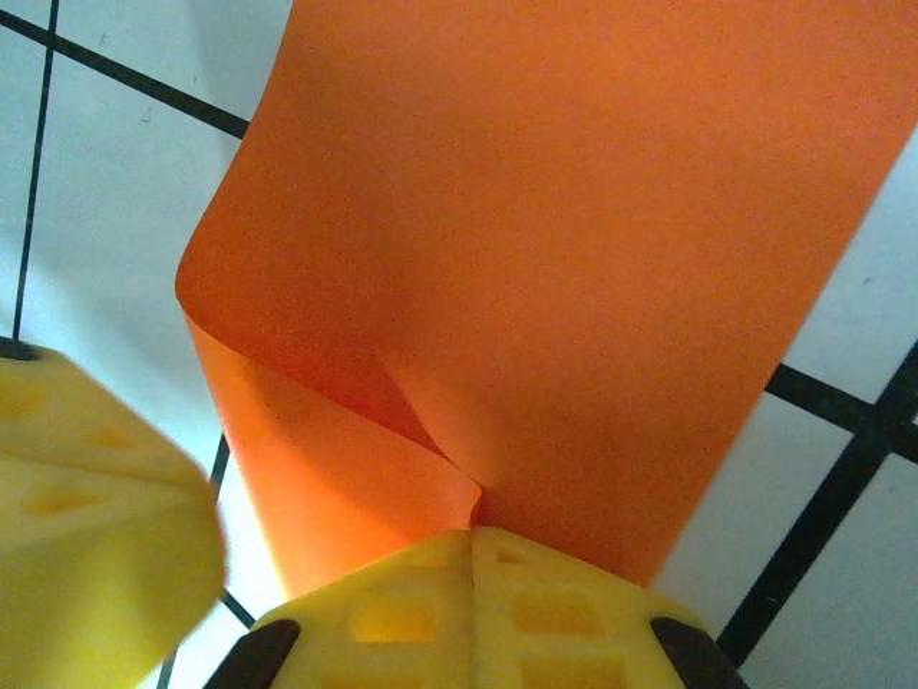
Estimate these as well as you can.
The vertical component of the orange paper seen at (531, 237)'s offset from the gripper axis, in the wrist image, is 2.0 inches up.
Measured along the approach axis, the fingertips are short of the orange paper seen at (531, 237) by 0.6 inches.
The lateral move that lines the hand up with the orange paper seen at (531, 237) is 0.3 inches right.
